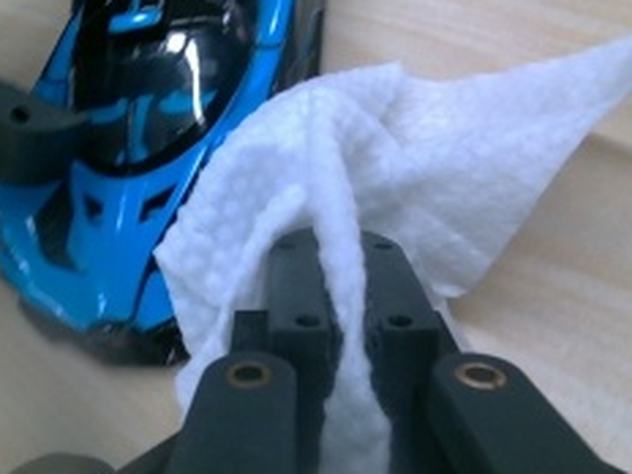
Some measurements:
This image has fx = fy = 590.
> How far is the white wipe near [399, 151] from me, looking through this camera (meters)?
0.10 meters
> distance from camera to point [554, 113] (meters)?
0.10 meters
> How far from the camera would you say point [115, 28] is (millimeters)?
125 millimeters
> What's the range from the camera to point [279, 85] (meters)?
0.12 meters
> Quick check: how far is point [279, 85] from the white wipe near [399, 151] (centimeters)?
4 centimeters
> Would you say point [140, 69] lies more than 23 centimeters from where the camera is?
nope
